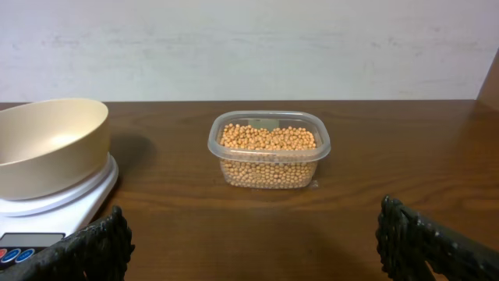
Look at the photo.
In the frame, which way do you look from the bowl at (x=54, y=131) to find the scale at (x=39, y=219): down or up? Down
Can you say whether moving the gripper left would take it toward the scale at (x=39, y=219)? Yes
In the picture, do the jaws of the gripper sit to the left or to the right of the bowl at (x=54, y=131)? Right
